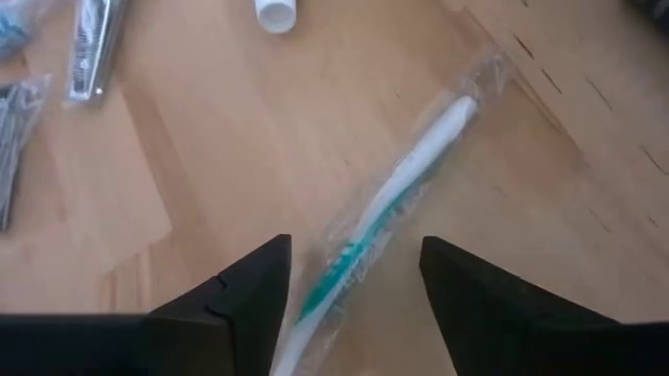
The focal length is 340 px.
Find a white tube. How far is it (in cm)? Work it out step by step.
Pixel: (282, 24)
Edge pixels: (257, 16), (295, 16)
Span in the image = 295 - 257 = 38 px
True span ≈ 1.5 cm
Depth = focal length · true span / span in the image = 340 · 1.5 / 38 = 13.4 cm
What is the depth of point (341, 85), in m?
0.13
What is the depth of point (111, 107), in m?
0.16
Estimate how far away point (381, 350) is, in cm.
10.8
